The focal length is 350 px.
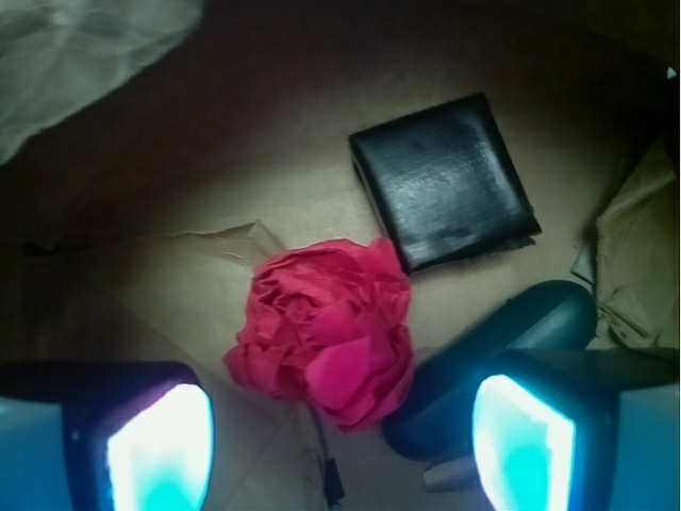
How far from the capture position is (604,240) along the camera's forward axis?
114 millimetres

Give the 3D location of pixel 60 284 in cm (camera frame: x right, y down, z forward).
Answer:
(-10.7, 1.0, 13.6)

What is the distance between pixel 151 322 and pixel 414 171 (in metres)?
0.11

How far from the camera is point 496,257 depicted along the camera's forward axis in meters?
0.12

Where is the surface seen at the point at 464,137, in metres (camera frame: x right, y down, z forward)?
(0.044, -0.038, 0.107)

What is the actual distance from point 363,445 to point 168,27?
12.7cm

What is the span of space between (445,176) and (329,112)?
2.00 inches

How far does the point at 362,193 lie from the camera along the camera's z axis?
0.13 m

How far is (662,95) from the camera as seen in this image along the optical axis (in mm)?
113

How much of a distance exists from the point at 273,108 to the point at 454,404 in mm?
116

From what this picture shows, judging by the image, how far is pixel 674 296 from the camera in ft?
0.36

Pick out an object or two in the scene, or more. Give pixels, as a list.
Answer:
- thin dark wire [325,464]

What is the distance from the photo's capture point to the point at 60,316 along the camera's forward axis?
0.14m

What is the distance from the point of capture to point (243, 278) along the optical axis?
12.8 cm

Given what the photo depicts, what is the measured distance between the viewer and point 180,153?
13.1 centimetres
